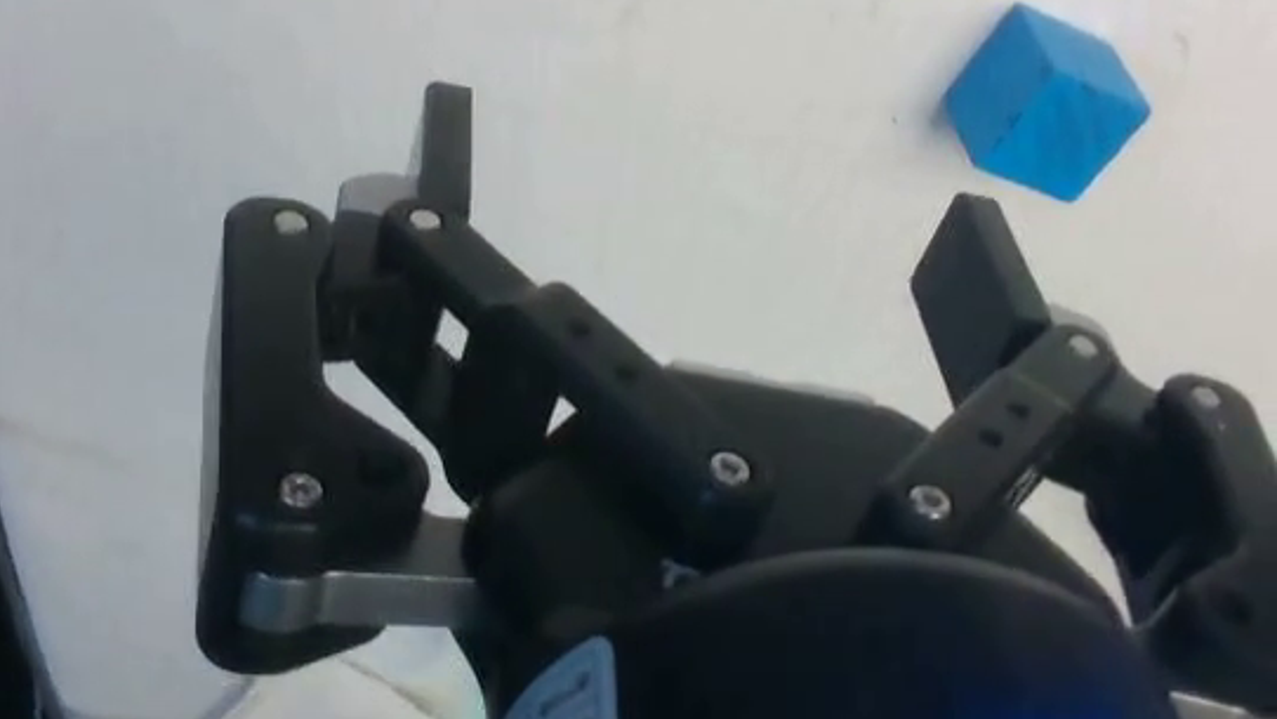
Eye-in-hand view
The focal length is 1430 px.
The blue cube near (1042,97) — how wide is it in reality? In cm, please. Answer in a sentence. In reality, the blue cube near (1042,97) is 6.9 centimeters wide.
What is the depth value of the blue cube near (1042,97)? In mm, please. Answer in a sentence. From the lens, the blue cube near (1042,97) is about 547 millimeters away.
